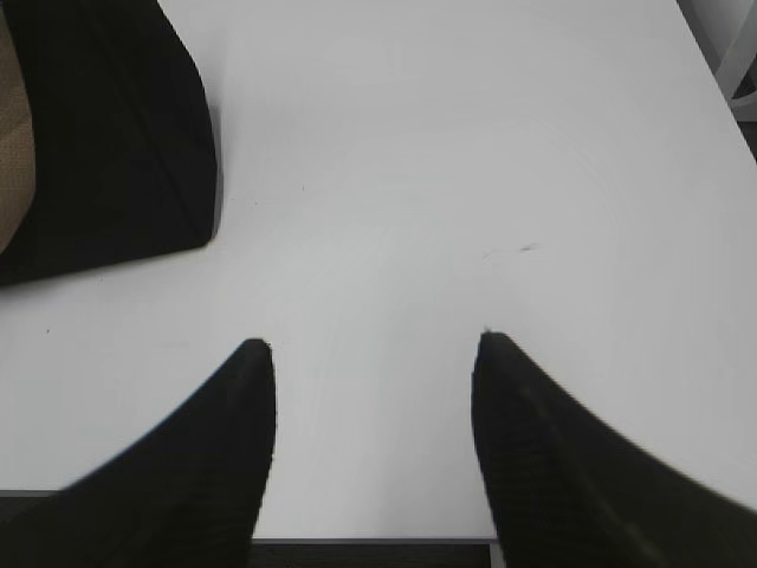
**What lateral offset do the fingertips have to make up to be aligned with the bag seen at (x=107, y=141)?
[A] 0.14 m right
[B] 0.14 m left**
B

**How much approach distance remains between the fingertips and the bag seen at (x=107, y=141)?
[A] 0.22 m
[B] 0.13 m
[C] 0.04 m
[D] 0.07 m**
A

